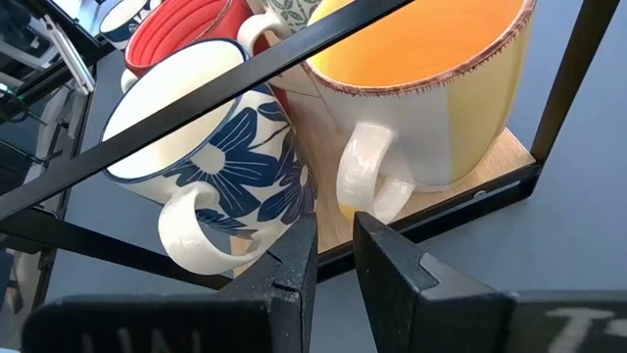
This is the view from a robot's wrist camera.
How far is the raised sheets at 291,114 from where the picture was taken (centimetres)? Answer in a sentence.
I can't tell, because I don't see any raised sheets.

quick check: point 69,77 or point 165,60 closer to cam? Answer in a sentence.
Comparing how far point 69,77 and point 165,60 are from the camera, the nearer is point 165,60.

